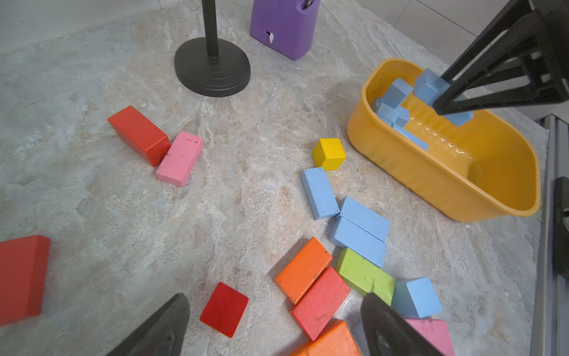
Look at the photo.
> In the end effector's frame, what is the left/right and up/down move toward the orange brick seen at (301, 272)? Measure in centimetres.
In the gripper's own frame, pointing the fingers straight at the orange brick seen at (301, 272) calls for a shift of 2.3 centimeters to the right and 6.9 centimeters down.
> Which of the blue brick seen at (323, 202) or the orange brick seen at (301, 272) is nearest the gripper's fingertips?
The orange brick is the closer one.
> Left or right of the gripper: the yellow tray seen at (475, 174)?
That's right.
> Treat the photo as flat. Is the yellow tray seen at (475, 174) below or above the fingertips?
In the photo, the yellow tray seen at (475, 174) is above the fingertips.
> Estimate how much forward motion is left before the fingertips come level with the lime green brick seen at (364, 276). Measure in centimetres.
7.9 centimeters in the pointing direction.
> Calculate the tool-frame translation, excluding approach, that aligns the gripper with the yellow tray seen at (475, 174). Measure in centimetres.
To center the yellow tray seen at (475, 174) on the tool axis, the gripper moves 30.6 centimeters to the right and 3.8 centimeters down.
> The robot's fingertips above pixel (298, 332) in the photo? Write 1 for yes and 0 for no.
1.
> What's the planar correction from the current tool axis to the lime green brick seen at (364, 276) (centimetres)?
The gripper should go 8.9 centimeters to the right and 8.0 centimeters down.
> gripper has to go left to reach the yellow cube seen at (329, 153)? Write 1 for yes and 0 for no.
0
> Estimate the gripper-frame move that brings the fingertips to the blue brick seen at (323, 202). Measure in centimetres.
In the gripper's own frame, the offset from the fingertips to the blue brick seen at (323, 202) is 5.3 centimeters to the right, 3.2 centimeters down and 13.3 centimeters forward.
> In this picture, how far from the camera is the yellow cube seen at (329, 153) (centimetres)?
Looks like 24.3 centimeters.
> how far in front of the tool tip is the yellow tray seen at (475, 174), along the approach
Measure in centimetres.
Approximately 21.9 centimeters.
